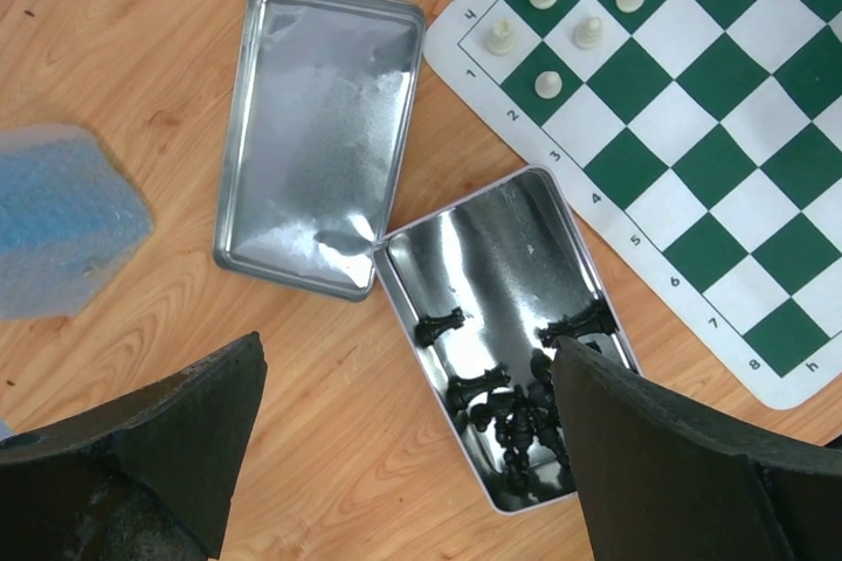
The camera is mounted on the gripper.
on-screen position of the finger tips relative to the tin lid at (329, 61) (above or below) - Below.
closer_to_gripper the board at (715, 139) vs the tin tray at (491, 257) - The tin tray.
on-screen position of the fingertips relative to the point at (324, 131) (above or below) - Below.
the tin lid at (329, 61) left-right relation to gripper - Left.
